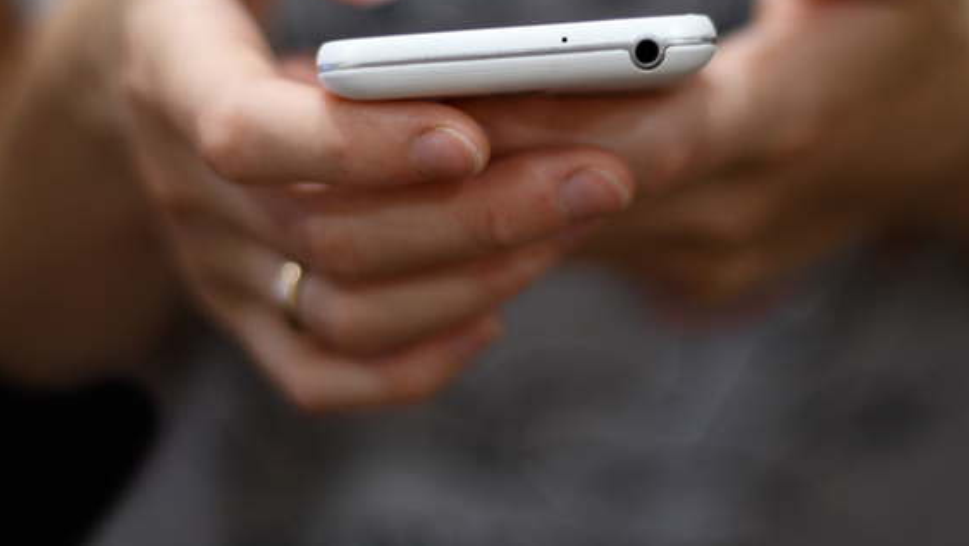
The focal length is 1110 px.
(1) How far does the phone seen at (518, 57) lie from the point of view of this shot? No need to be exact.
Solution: It's about 7 inches away.
